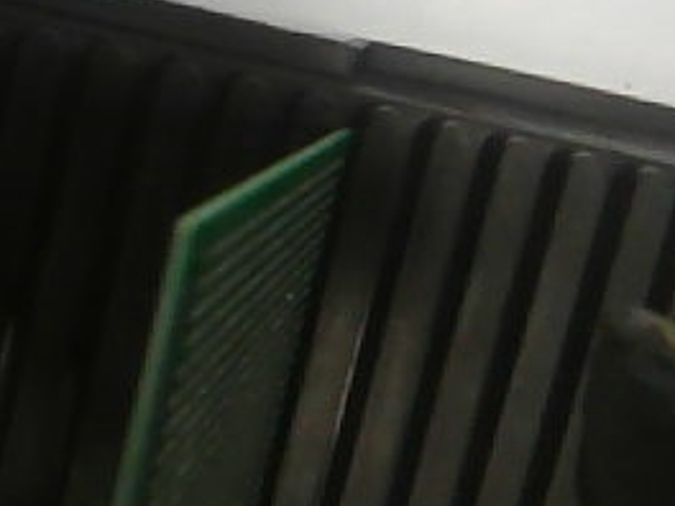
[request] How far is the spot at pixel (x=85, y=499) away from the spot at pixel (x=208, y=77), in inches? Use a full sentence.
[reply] The segment joining the spot at pixel (x=85, y=499) and the spot at pixel (x=208, y=77) has a length of 2.4 inches.
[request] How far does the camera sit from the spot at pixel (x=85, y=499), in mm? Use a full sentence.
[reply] The spot at pixel (x=85, y=499) is at a depth of 173 millimeters.
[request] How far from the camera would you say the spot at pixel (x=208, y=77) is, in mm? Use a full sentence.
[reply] The distance between the lens and the spot at pixel (x=208, y=77) is 164 millimeters.
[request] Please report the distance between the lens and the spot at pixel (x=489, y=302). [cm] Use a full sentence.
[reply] From where the picture was taken, the spot at pixel (x=489, y=302) is about 17.6 centimeters away.
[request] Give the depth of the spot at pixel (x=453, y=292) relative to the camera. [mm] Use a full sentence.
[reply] The camera sees the spot at pixel (x=453, y=292) at a depth of 175 millimeters.
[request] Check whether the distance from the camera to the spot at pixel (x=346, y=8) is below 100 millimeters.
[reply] No
